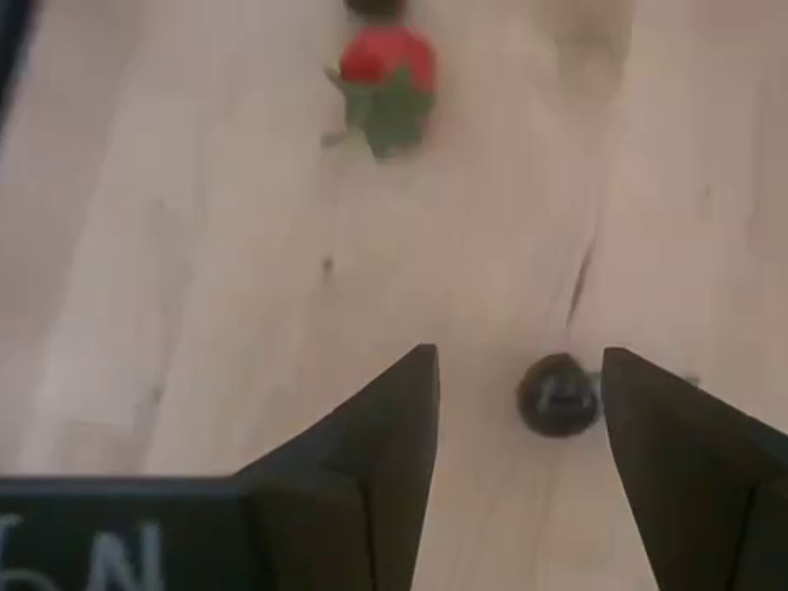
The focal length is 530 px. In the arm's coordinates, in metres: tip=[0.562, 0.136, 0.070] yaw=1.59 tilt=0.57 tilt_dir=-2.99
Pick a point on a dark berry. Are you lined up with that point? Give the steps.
Dark berry: at (557, 394)
Going straight down, the gripper lands at: (523, 388)
Gap right in the image ≈ 0.010 m
Gap up in the image ≈ -0.002 m
Image right, in the arm's axes = (cos(yaw), sin(yaw)) = (cos(1.59), sin(1.59)) = (-0.019, 1.000)
Image up, in the arm's axes = (-sin(yaw), cos(yaw)) = (-1.000, -0.019)
Move = gap right × image right + gap up × image up = 0.010 × (-0.019, 1.000) + (-0.002) × (-1.000, -0.019) = (0.002, 0.010) m
Goal = tip + move = (0.562, 0.136) + (0.002, 0.010) = (0.564, 0.146) m
Length of the move = √(0.002² + 0.010²) = 0.010 m
Lined up (within 0.02 m)? 0.010 < 0.02, so yes
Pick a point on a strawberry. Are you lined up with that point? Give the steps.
Strawberry: at (388, 68)
Going straight down, the gripper lands at: (523, 388)
Gap right in the image ≈ -0.042 m
Gap up in the image ≈ 0.103 m
Image right, in the arm's axes = (cos(yaw), sin(yaw)) = (cos(1.59), sin(1.59)) = (-0.019, 1.000)
Image up, in the arm's axes = (-sin(yaw), cos(yaw)) = (-1.000, -0.019)
Move = gap right × image right + gap up × image up = -0.042 × (-0.019, 1.000) + 0.103 × (-1.000, -0.019) = (-0.102, -0.044) m
Goal = tip + move = (0.562, 0.136) + (-0.102, -0.044) = (0.460, 0.092) m
Length of the move = √((-0.102)² + (-0.044)²) = 0.111 m
Lined up (within 0.02 m)? 0.111 ≥ 0.02, so no
